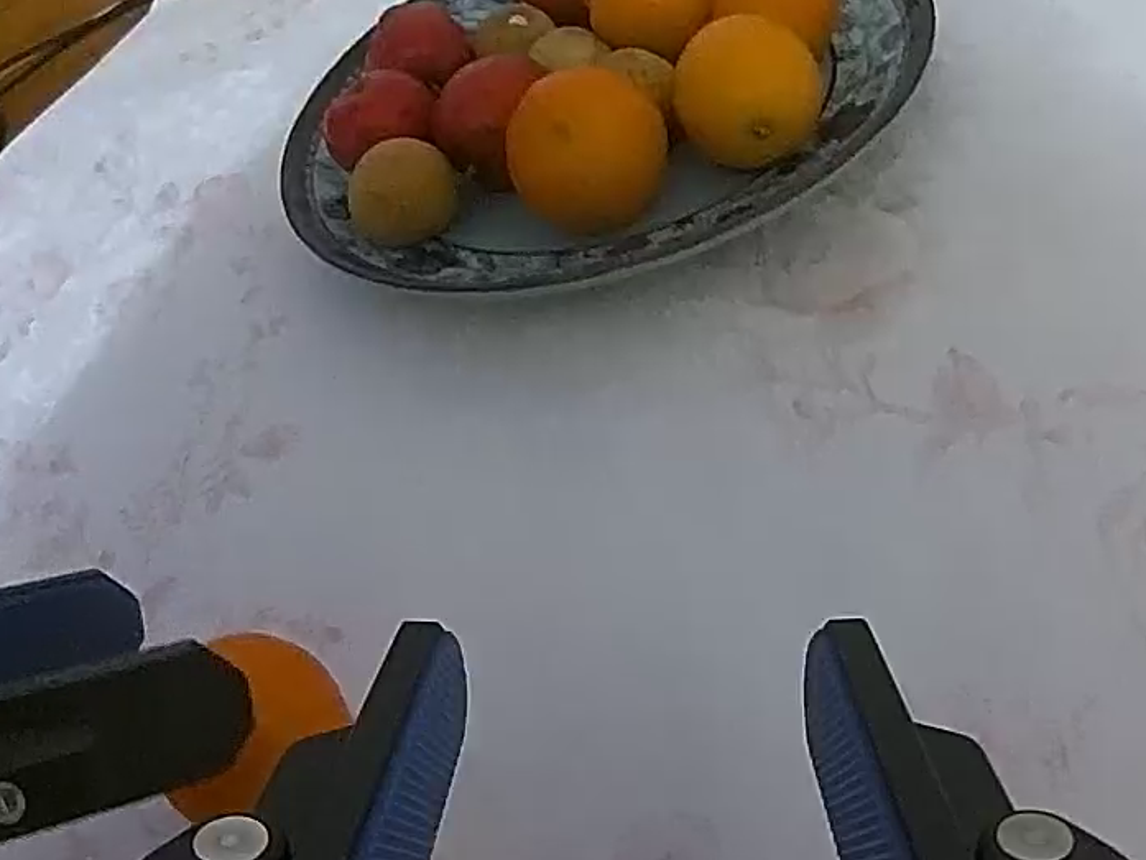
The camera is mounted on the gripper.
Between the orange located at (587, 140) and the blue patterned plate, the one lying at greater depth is the blue patterned plate.
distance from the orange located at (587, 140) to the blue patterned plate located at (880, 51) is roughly 3 in
